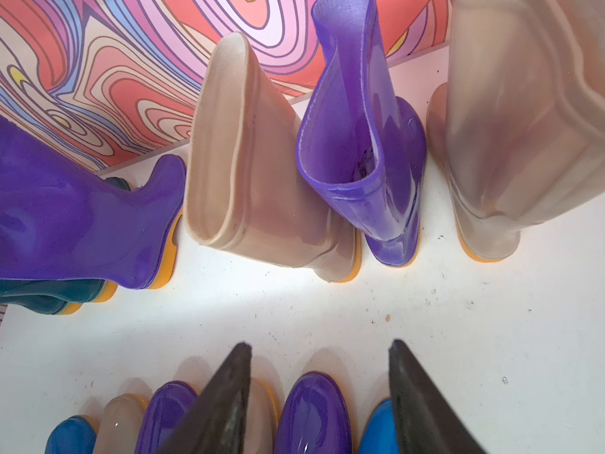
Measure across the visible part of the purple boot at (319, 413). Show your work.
Actual size: about 7.0 cm
Edges: (282, 413), (347, 413)
Size in pixels = 347 - 282 = 65 px
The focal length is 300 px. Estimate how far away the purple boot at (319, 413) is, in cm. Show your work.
Distance from the camera = focal length * actual size / size in pixels = 300 * 7.0 / 65 = 32.3 cm
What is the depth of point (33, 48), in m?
0.494
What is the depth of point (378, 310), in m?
0.378
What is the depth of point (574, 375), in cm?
29.2
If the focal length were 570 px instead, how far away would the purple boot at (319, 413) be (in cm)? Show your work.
Distance from the camera = focal length * actual size / size in pixels = 570 * 7.0 / 65 = 61.4 cm
